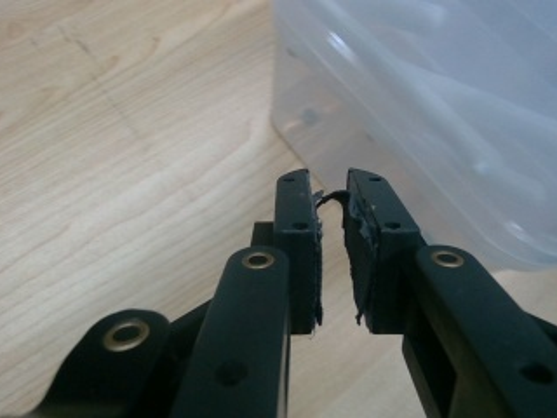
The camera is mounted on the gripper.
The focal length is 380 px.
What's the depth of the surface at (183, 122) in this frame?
Around 26.3 cm.
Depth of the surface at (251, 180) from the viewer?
The surface at (251, 180) sits about 25.3 cm away.
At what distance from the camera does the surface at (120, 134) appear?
The depth is 25.7 cm.
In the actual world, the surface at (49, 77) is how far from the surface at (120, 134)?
Estimated: 6.9 cm.
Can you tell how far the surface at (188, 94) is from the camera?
It's about 27.1 cm away.
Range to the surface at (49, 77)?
I'd estimate 26.8 cm.
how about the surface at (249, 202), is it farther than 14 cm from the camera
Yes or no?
yes
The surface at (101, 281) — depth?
22.6 cm.
